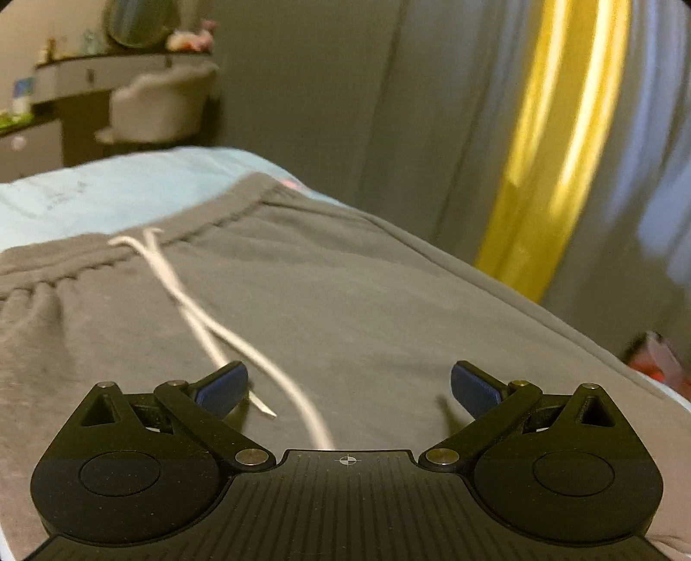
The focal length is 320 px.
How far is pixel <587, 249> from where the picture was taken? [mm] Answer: 740mm
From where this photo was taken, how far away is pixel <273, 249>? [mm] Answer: 222mm
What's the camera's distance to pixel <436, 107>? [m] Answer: 0.807m
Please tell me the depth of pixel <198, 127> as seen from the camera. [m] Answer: 1.048m
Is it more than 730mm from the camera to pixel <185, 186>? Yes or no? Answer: No
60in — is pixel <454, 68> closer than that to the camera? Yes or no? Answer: Yes
